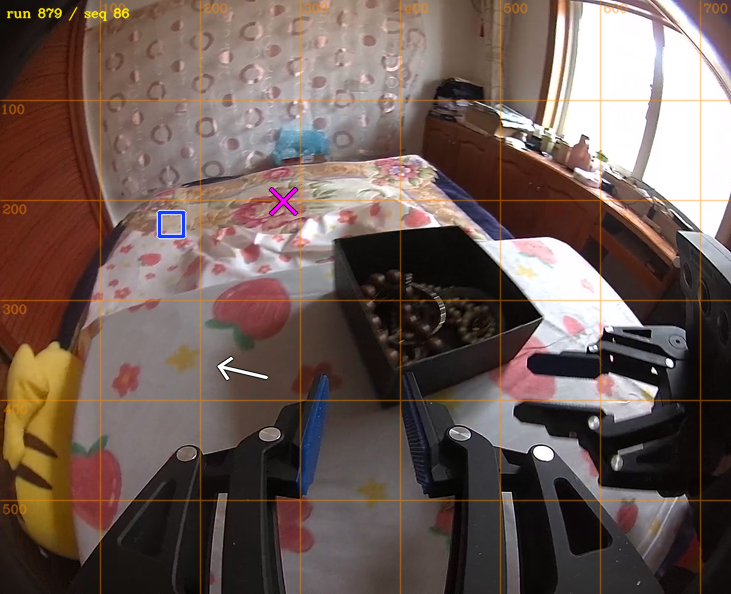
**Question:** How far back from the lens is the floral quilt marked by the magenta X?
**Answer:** 98.1 centimetres

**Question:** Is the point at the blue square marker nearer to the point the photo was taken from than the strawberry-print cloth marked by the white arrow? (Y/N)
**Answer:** N

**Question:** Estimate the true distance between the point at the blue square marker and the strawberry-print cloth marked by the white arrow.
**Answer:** 92.5 centimetres

